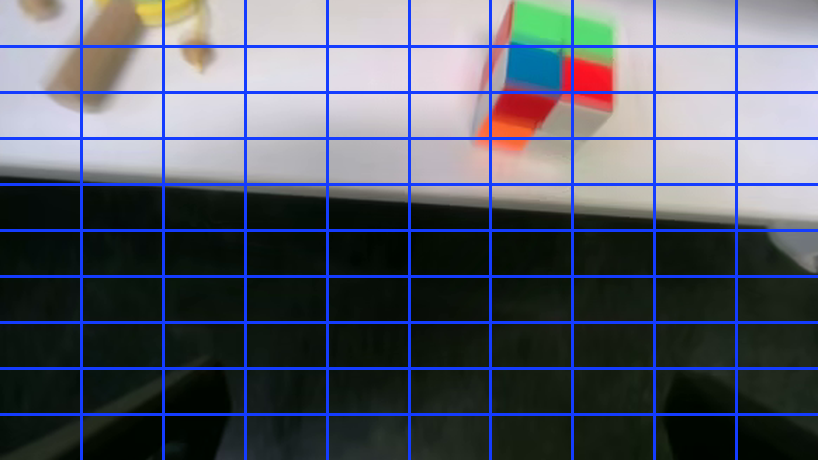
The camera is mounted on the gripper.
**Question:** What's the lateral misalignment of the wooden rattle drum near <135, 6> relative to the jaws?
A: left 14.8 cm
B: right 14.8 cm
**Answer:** A

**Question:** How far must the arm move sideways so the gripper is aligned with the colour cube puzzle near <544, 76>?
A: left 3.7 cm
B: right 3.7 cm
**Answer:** B

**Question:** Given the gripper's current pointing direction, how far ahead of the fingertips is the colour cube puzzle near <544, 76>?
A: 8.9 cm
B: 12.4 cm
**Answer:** B

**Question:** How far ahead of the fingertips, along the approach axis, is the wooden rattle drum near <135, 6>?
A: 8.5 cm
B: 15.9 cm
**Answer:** B

